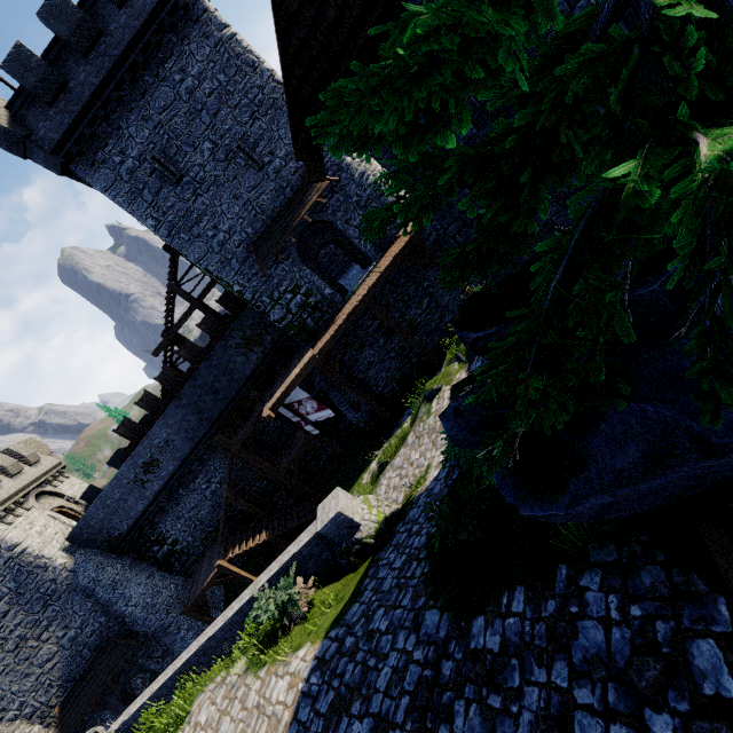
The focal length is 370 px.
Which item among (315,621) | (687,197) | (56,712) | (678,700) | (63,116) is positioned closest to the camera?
(687,197)

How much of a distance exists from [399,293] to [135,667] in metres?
27.0

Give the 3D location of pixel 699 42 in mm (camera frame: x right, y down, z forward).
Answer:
(1567, -1523, 1726)

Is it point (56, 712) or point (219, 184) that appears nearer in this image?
point (219, 184)

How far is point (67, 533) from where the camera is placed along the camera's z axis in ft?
73.0

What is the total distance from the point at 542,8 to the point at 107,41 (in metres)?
22.1

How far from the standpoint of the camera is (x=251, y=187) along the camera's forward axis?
1866 centimetres

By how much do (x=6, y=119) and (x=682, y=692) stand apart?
25.6 metres

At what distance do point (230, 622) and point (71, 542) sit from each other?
16.6m

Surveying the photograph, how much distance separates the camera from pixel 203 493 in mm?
23734

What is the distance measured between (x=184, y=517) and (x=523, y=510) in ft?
82.4

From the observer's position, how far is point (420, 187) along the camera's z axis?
3.02 m

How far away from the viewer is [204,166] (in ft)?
59.1

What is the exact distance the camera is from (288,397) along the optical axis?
749 inches

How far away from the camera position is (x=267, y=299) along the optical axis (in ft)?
66.1

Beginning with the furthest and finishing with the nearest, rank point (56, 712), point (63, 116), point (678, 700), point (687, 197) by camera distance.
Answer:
1. point (56, 712)
2. point (63, 116)
3. point (678, 700)
4. point (687, 197)

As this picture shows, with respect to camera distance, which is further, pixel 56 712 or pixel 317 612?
pixel 56 712

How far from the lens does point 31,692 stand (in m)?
20.0

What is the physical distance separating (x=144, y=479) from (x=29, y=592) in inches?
300

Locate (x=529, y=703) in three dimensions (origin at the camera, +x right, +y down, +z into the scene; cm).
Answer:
(189, 391, 425)

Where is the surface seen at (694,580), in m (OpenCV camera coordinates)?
(3.33, 2.17, 3.72)

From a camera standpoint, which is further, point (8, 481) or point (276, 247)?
point (8, 481)

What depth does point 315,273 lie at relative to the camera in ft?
69.2
